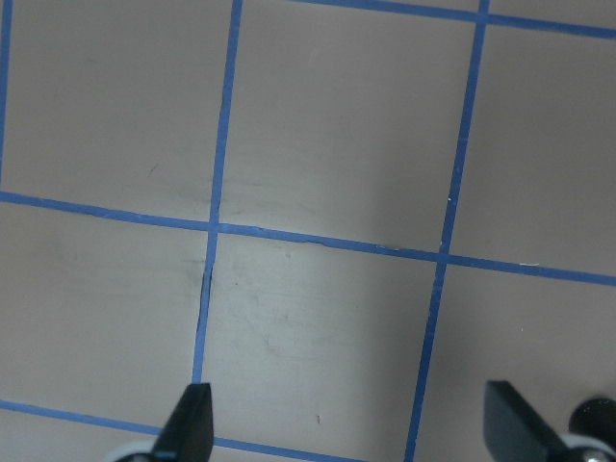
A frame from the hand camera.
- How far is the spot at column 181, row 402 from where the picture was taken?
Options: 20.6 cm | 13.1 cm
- 13.1 cm
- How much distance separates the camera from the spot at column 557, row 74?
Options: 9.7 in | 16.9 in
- 16.9 in
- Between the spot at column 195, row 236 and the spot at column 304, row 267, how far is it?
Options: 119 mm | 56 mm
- 119 mm
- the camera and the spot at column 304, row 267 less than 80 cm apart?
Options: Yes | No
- Yes
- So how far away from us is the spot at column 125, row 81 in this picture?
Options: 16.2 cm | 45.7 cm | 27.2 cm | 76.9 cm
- 45.7 cm
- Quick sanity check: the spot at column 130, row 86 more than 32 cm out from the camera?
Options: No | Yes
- Yes
